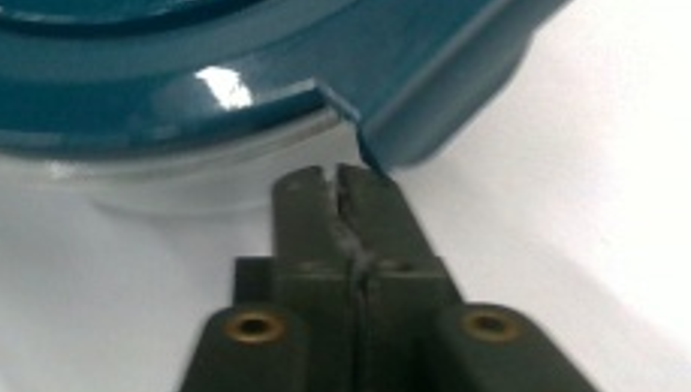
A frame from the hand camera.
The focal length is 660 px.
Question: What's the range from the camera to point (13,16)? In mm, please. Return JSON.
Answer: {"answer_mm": 95}

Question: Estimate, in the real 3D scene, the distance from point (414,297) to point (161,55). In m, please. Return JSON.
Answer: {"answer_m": 0.047}

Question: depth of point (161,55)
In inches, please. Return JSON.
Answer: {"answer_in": 3.5}

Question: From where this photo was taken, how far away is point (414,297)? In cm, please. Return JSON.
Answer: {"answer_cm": 7.9}

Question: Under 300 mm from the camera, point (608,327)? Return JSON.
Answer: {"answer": true}

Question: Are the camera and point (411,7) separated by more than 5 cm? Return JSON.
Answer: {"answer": true}

